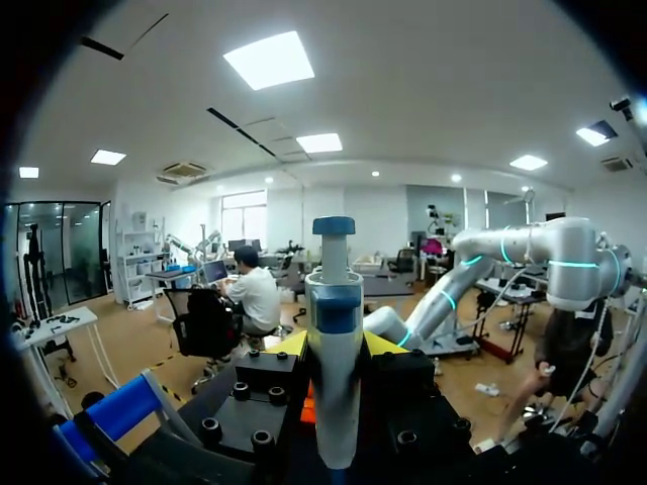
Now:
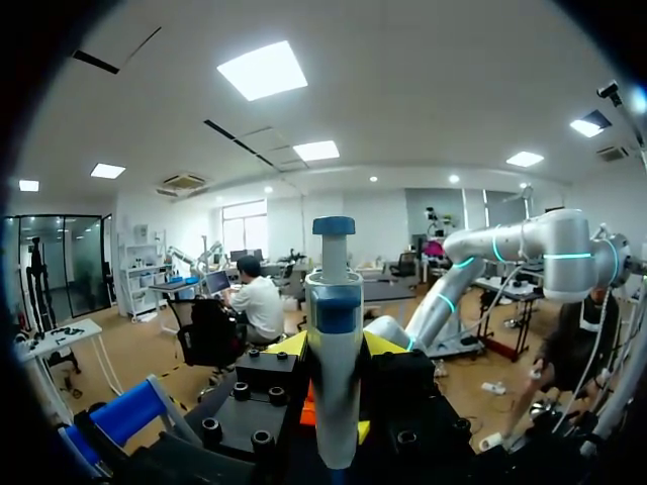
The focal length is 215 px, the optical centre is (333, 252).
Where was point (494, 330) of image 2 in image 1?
[490, 331]
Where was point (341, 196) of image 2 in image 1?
[342, 189]
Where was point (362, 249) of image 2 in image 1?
[361, 245]
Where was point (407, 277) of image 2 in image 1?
[405, 273]
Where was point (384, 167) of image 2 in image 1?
[387, 162]
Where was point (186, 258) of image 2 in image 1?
[184, 246]
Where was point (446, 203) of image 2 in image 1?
[446, 201]
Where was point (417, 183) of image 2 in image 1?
[418, 180]
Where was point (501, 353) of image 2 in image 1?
[496, 354]
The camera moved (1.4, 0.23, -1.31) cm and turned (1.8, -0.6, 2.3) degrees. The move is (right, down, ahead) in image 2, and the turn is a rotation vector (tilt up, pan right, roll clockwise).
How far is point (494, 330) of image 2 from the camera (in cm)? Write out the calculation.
Match in image 1: (490, 331)
Lens distortion: too large to triangulate
Depth ≈ 218.6 cm
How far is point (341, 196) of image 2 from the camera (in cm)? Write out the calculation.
Match in image 1: (342, 189)
Lens distortion: small
Corrected for the turn = (342, 189) rotated by (-1.8, 0.6, -2.3) degrees = (342, 196)
Disparity in x = 342 - 341 = 1 px, too small to triangulate
Depth ≈ 524.7 cm
